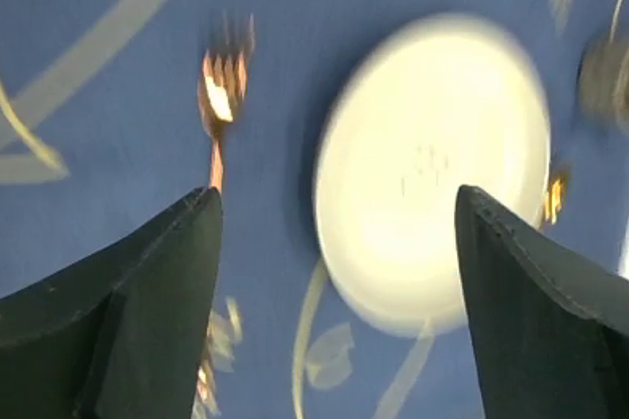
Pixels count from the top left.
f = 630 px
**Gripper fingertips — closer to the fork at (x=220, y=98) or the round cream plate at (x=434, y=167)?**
the fork

